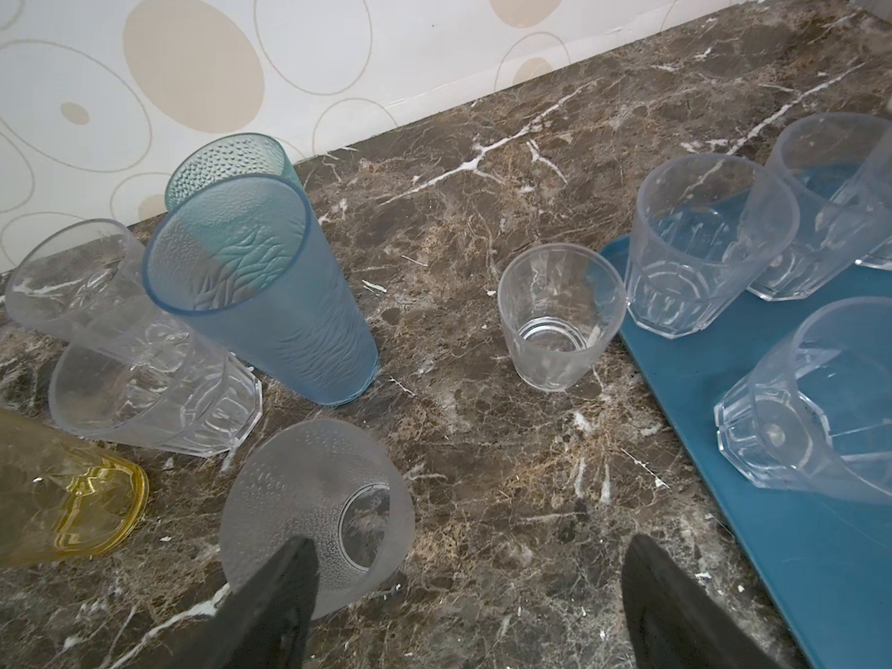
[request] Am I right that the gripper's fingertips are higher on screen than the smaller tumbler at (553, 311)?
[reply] No.
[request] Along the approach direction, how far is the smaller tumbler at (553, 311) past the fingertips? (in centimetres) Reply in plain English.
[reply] The gripper's remaining advance to be level with the smaller tumbler at (553, 311) is 21.5 cm.
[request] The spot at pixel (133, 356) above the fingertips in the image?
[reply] Yes.
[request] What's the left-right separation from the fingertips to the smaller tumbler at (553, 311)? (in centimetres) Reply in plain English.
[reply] Compared with the fingertips, the smaller tumbler at (553, 311) sits off to the side by 6.8 cm right.
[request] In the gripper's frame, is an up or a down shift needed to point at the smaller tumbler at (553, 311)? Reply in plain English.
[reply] In gripper coordinates, pointing straight at the smaller tumbler at (553, 311) requires the gripper to move down.
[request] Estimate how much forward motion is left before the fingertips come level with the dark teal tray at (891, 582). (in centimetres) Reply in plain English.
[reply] The fingertips would come level with the dark teal tray at (891, 582) after a forward move of 6.7 cm.
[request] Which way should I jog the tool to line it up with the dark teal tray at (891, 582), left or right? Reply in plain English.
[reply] Relative to the end effector, the dark teal tray at (891, 582) falls on the right.
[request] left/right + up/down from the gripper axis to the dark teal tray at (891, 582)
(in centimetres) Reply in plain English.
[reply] The in-plane displacement from the gripper axis to the dark teal tray at (891, 582) amounts to 23.0 cm right and 11.6 cm down.
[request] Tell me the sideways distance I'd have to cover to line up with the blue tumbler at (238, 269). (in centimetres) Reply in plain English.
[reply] Laterally, the blue tumbler at (238, 269) lies away from the gripper tips by 14.4 cm left.
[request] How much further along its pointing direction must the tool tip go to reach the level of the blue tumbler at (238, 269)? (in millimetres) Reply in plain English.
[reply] The approach-axis offset between the TCP and the blue tumbler at (238, 269) is 172 mm.
